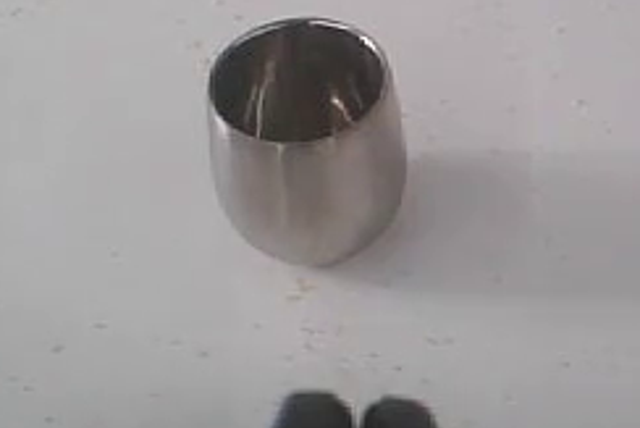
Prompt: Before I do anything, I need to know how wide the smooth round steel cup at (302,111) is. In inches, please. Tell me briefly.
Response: The smooth round steel cup at (302,111) is approximately 2.8 inches in width.

